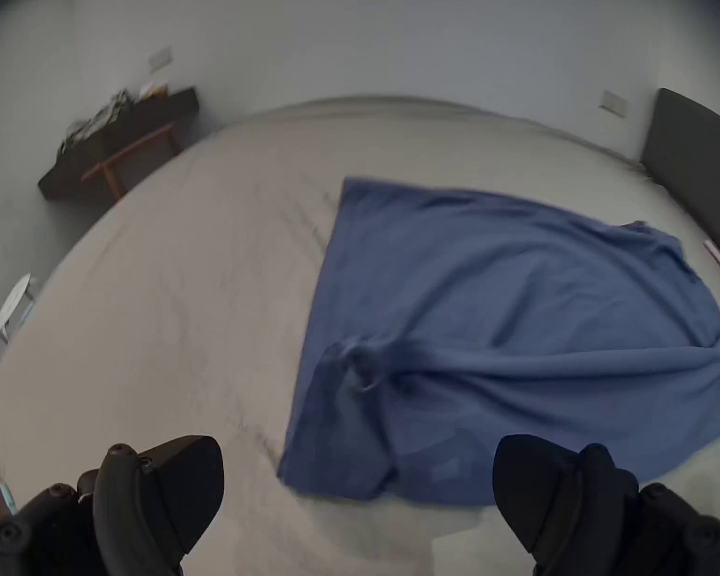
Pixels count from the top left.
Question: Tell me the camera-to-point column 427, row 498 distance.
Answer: Roughly 11.4 cm

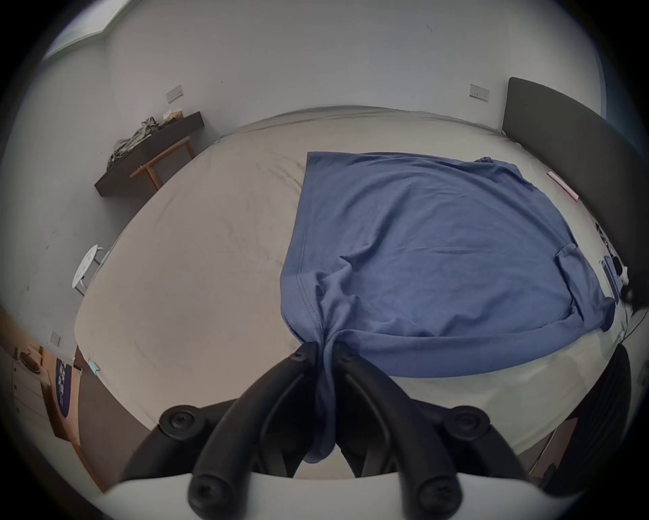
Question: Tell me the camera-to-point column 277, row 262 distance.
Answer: Roughly 24.8 cm

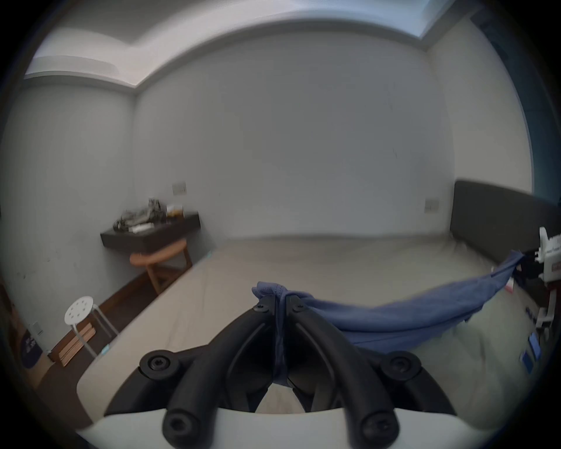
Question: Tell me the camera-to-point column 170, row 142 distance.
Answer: Roughly 122.3 cm

